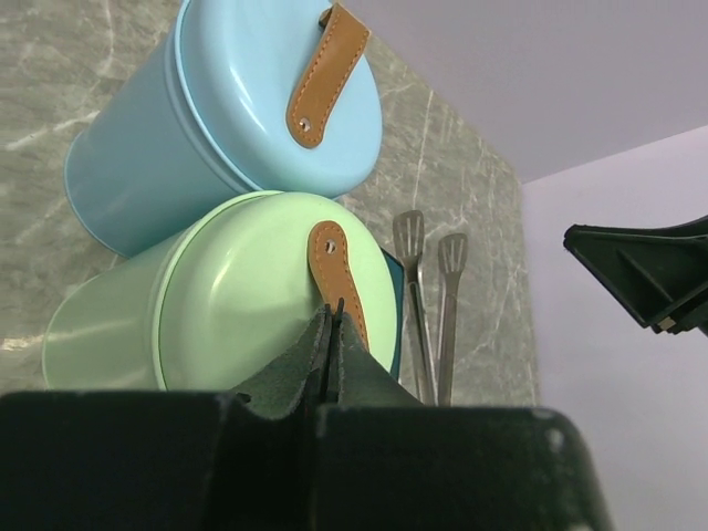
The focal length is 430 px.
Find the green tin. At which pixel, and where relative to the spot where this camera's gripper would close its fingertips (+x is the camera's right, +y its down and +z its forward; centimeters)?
(232, 288), offset (-3.3, -1.1, -0.8)

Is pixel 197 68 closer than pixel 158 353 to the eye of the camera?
No

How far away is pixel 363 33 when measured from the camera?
0.627 ft

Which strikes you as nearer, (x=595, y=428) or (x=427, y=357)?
(x=427, y=357)

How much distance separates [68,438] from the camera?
32mm

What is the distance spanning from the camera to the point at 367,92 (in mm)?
223

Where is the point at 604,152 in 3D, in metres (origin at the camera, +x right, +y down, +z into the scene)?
(0.484, -0.223, 0.823)

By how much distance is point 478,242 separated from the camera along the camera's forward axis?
693 mm

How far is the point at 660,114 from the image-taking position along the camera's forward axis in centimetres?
71.7

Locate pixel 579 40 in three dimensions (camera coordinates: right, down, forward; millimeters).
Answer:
(308, -309, 581)

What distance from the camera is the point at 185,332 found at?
13.5 centimetres

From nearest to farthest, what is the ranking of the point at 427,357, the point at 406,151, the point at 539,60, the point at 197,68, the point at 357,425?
1. the point at 357,425
2. the point at 197,68
3. the point at 427,357
4. the point at 406,151
5. the point at 539,60

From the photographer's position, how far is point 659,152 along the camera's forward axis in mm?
772

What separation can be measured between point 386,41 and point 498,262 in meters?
0.391

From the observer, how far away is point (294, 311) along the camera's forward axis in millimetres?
156

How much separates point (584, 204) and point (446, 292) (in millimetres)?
445

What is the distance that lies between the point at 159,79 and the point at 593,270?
0.298 m

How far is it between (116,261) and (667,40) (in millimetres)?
716
